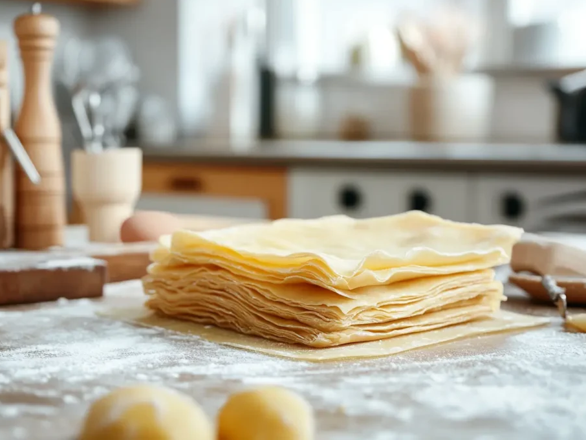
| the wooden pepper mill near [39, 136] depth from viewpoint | 121 centimeters |
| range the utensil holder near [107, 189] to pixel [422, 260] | 43 centimeters |
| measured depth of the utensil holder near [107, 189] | 130 centimeters |
